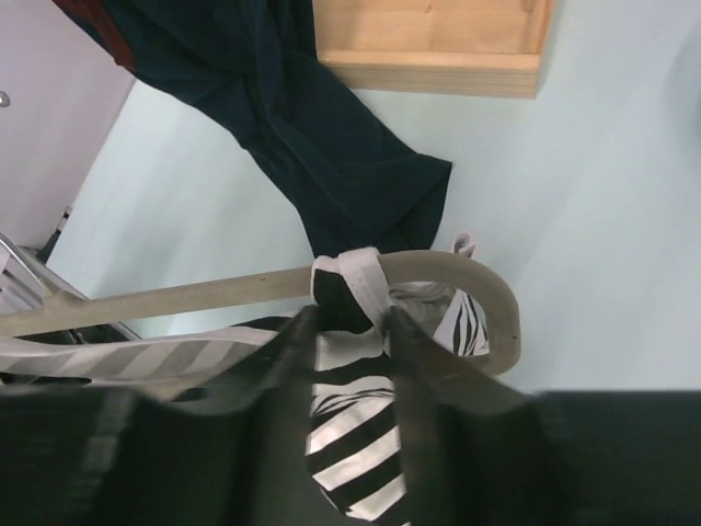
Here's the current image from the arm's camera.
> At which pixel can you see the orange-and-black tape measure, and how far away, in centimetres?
No orange-and-black tape measure in view, so I can't say.
> Under 60 centimeters from the camera, the point at x=508, y=278?
Yes
> Estimate how far from the lens the point at x=332, y=216 is. Reply in plain English.
Roughly 47.3 centimeters from the viewpoint.
